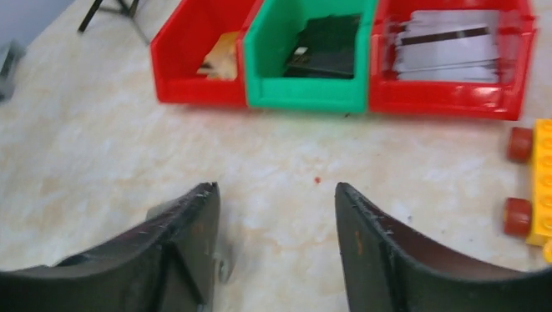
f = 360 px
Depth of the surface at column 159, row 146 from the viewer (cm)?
Maybe 41.9 cm.
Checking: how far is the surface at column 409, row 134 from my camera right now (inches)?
It's roughly 12.9 in from the lens.
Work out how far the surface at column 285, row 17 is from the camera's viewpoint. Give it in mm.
Roughly 404 mm from the viewpoint.
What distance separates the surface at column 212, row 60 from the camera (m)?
Looks like 0.467 m.
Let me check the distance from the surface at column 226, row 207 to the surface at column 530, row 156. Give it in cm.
That's roughly 25.8 cm.
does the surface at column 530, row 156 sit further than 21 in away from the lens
No.
